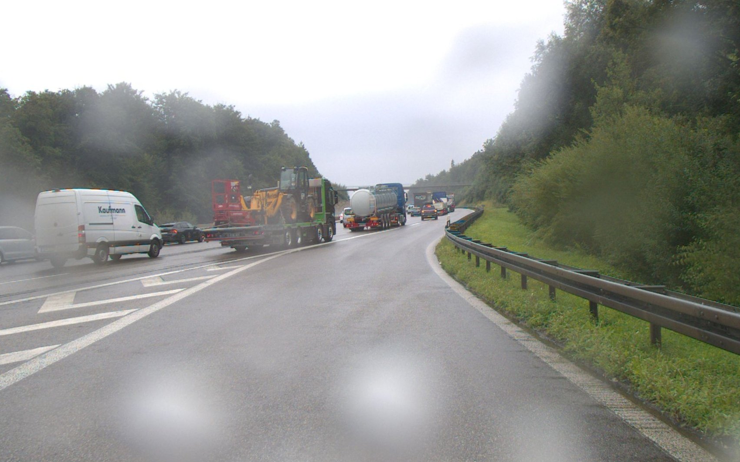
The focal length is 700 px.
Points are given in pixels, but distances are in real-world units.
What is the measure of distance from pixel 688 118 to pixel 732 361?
17.5 metres

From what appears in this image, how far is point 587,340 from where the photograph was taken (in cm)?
774

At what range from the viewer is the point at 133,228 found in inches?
1071

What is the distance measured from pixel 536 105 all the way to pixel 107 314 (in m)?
41.4

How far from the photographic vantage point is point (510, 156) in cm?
6422

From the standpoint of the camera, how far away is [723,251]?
13.6 m

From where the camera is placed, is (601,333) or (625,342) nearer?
(625,342)

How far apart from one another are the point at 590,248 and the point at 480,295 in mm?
15213

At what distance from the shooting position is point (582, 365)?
7249 mm

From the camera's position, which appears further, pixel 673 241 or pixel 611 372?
pixel 673 241

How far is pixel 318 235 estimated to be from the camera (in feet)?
116

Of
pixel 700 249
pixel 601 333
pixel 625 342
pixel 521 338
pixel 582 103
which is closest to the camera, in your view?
pixel 625 342

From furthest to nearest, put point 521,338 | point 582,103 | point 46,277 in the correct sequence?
1. point 582,103
2. point 46,277
3. point 521,338

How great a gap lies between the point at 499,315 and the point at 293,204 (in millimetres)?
22239

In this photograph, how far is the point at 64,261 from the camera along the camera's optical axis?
83.5ft

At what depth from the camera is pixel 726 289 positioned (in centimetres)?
1305

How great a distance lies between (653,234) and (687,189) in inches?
55.3

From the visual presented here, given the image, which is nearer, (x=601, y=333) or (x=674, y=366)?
(x=674, y=366)

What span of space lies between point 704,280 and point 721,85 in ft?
16.3

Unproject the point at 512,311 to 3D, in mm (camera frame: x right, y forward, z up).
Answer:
(2273, 11228, -1217)

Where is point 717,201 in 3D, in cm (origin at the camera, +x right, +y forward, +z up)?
(751, 1515, 60)

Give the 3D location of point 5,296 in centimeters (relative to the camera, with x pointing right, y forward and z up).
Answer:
(-764, 1482, -131)

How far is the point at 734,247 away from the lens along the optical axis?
13563 millimetres
